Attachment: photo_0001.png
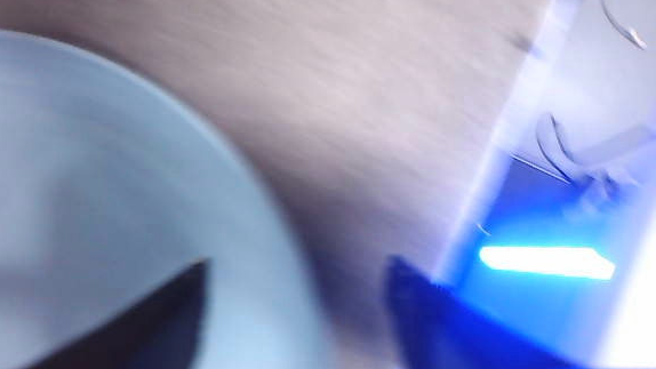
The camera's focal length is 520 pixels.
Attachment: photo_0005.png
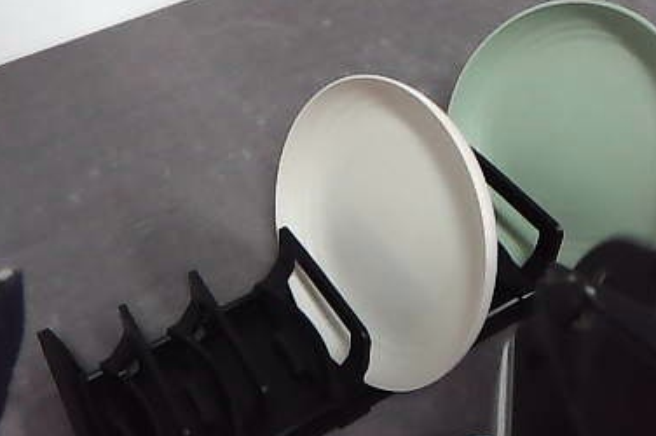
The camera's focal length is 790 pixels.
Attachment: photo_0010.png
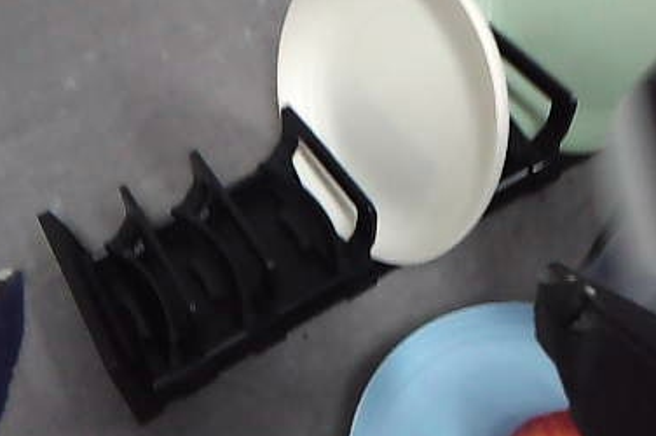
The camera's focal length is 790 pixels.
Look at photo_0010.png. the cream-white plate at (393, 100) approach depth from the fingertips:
14.2 inches
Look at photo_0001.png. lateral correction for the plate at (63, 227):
left
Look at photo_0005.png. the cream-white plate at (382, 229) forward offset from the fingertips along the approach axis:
14.0 inches
